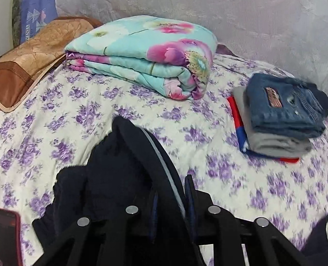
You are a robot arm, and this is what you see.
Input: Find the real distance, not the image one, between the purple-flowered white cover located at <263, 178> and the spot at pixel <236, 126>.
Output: 152 millimetres
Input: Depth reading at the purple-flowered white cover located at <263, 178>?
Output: 290 millimetres
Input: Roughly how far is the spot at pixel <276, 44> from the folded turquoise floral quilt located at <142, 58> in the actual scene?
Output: 617 millimetres
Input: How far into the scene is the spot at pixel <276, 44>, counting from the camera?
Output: 497 millimetres
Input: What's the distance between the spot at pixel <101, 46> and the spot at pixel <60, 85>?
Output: 152 millimetres
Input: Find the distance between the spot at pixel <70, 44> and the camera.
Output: 377 millimetres
